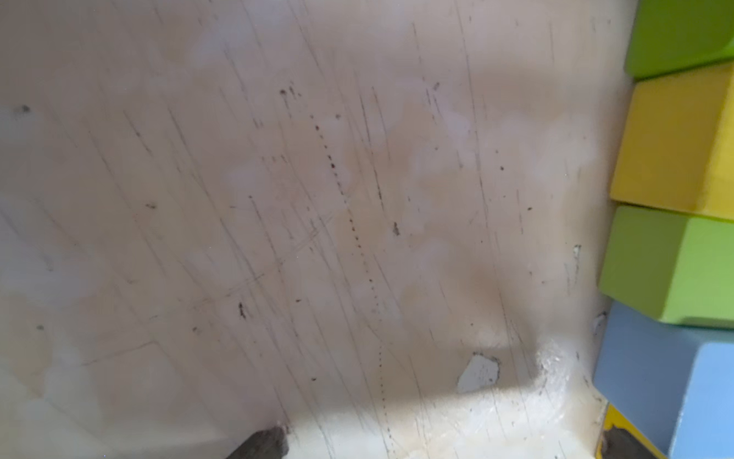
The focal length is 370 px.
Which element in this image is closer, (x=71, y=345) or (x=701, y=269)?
(x=701, y=269)

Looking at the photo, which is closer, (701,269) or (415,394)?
(701,269)

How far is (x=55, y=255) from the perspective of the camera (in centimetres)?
8.9

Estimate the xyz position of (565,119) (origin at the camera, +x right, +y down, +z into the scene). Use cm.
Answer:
(5.1, -2.6, 8.8)

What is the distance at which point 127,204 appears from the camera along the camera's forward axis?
8.7cm

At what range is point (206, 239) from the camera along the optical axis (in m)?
0.09

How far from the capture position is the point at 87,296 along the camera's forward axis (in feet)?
0.30

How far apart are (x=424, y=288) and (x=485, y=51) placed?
56 mm

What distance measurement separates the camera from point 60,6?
80 mm

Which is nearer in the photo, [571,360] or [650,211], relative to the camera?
[650,211]

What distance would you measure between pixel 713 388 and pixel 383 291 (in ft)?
0.27

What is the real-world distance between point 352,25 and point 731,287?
0.339 ft

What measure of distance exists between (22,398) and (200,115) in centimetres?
7.0

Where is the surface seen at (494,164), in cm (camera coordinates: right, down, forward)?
(3.3, -1.5, 8.9)

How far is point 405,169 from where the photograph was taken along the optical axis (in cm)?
8.8

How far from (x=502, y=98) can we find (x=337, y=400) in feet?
0.27

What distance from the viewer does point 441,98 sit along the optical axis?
8.6 cm

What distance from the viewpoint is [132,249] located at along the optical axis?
89 mm

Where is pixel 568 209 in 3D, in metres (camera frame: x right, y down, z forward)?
(0.055, -0.005, 0.092)

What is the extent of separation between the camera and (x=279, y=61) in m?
0.08

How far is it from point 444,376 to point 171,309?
69 millimetres
